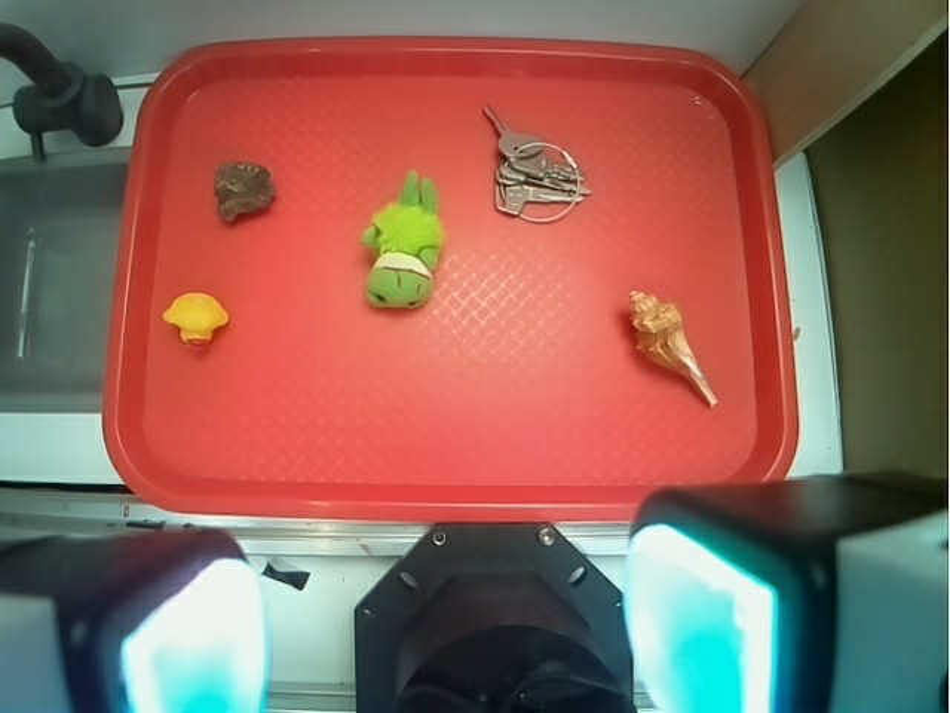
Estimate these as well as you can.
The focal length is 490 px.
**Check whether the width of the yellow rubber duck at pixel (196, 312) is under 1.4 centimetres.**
no

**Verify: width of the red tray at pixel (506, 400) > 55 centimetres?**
no

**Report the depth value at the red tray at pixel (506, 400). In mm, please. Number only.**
291

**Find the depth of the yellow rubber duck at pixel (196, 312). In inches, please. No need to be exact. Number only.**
11

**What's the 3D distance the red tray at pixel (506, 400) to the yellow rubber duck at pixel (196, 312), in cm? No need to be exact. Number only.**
19

